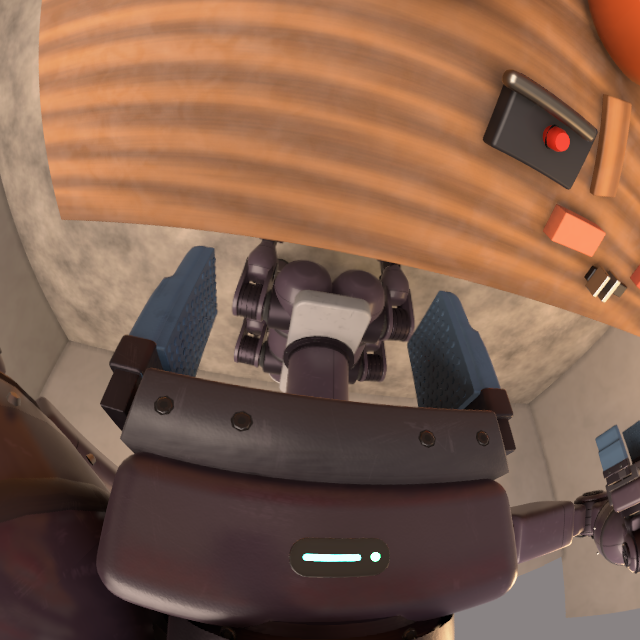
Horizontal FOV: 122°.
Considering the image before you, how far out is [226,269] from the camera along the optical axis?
1351 millimetres

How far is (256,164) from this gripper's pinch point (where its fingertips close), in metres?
0.232

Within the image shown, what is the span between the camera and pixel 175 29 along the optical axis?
0.169 m

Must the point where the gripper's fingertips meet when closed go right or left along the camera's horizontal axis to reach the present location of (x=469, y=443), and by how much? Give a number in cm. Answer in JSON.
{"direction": "right", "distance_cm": 3.7}

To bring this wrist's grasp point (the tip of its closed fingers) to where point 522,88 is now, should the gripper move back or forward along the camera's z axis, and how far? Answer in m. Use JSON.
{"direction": "forward", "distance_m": 0.036}

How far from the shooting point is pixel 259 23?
6.93 inches

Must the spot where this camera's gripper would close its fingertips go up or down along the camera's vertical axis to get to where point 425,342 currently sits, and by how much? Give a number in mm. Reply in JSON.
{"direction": "down", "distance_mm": 18}

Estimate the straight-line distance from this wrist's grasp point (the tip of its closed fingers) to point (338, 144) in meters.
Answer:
0.220

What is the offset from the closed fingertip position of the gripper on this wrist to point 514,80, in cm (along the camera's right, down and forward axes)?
(16.8, -20.0, 3.2)

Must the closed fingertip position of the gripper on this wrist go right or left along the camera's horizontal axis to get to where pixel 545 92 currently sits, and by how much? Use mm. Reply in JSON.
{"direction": "right", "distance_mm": 205}

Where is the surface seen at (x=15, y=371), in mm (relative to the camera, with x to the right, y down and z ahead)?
(-1975, 334, 1215)

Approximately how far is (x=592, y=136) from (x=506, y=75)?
4.77 inches

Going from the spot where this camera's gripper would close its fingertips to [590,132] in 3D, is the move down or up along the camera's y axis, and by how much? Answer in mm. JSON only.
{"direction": "up", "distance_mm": 184}

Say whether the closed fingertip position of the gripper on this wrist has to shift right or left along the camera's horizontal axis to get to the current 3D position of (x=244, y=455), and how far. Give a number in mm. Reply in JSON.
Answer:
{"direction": "left", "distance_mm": 17}

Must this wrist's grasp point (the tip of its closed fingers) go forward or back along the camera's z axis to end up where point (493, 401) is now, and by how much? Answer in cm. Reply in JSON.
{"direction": "back", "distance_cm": 4.8}

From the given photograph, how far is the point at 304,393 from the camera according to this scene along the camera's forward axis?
0.665 m

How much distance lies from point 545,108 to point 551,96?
0.015 meters

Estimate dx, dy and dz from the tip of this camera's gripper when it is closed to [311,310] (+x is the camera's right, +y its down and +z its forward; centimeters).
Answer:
(-2.1, -1.4, 56.1)

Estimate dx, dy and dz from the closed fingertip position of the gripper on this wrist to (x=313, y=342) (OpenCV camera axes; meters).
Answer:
(-0.018, 0.065, 0.628)

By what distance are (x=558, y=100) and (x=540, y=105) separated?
2.2cm
